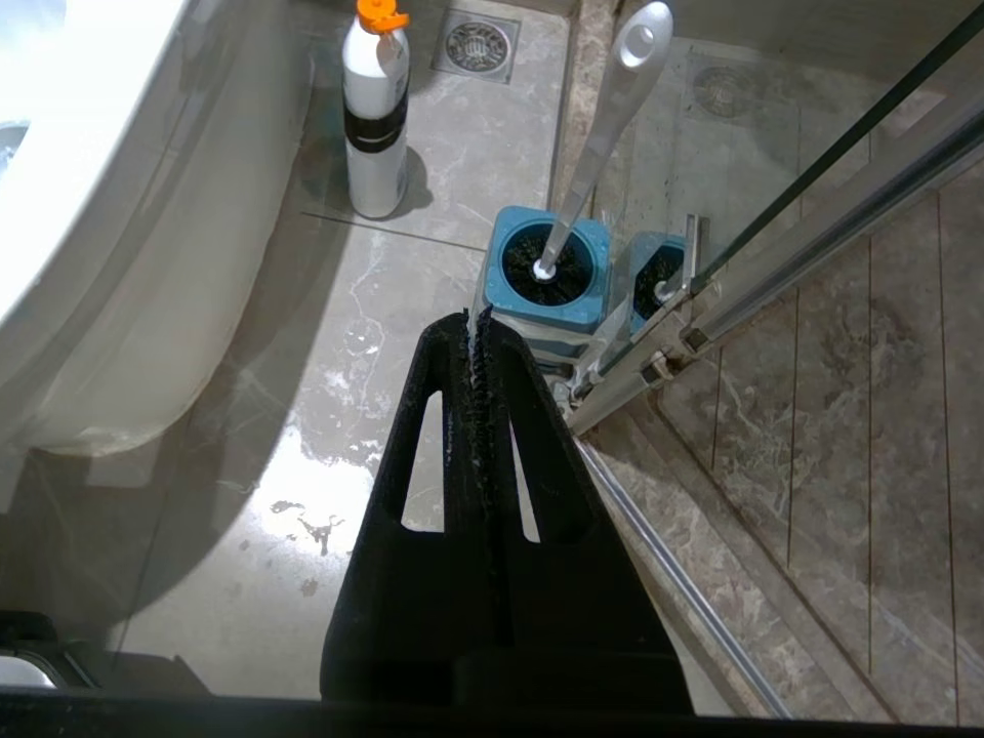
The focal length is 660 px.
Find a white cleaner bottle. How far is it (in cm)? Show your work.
Location: (376, 113)
Opposite edges: (343, 109), (408, 109)
Apparent size = 408 − 343 = 65 px
Actual size ≈ 5.9 cm
Depth = focal length × actual size / apparent size = 660 × 5.9 / 65 = 59.9 cm
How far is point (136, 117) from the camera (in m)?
0.328
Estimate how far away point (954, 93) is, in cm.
20.0
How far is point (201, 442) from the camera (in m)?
0.681
